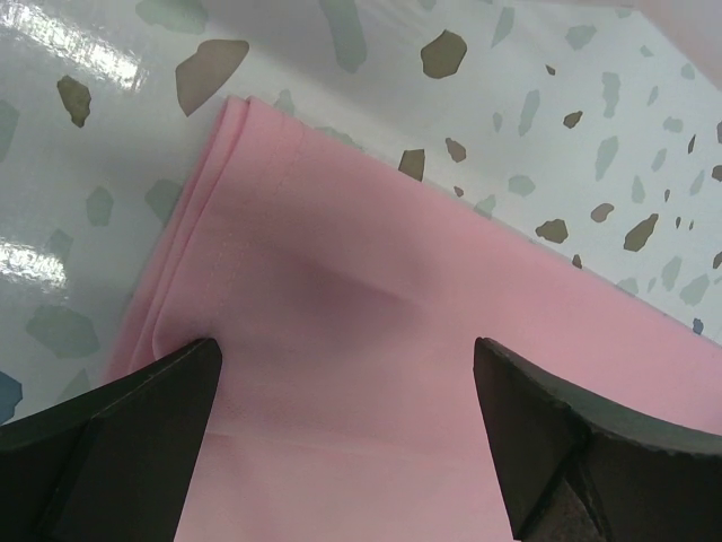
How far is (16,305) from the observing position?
12.6 cm

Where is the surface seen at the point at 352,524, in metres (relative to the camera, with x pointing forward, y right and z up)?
(0.199, -0.007, -0.114)

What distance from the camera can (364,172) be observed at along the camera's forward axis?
153 mm

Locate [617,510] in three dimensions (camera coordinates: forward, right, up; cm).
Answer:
(6.5, 3.7, -3.5)

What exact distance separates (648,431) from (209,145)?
0.13 metres

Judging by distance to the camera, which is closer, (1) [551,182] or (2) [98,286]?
(2) [98,286]

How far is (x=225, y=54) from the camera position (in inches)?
5.07

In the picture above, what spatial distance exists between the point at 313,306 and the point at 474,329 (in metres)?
0.07

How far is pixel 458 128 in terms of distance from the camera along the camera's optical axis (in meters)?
0.16

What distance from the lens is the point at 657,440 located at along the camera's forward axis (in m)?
0.07

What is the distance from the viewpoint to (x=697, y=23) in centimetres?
19.4

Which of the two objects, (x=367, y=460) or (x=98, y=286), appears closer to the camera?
(x=98, y=286)

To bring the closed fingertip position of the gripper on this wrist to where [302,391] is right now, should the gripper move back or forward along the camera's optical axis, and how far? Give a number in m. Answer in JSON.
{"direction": "forward", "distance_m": 0.019}

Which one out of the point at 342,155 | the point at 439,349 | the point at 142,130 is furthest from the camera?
the point at 439,349

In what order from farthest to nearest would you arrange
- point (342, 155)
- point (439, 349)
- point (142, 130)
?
1. point (439, 349)
2. point (342, 155)
3. point (142, 130)

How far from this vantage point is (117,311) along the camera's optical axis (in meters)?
0.14

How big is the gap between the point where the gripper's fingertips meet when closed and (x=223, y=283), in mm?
45

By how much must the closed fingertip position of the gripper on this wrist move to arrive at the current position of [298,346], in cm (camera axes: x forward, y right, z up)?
(1.4, -1.8, -0.2)

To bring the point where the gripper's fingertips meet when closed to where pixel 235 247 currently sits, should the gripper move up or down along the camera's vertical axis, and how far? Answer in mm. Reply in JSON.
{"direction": "up", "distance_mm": 33}

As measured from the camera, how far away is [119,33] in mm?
118

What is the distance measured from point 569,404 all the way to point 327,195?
98mm

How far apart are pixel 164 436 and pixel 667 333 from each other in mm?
265

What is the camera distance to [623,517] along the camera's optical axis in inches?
2.52

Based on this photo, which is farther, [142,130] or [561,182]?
[561,182]

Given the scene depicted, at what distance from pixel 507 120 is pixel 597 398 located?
0.12 metres

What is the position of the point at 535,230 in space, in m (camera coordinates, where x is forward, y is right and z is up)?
(0.192, 0.073, 0.019)

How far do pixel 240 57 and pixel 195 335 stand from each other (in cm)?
8.9
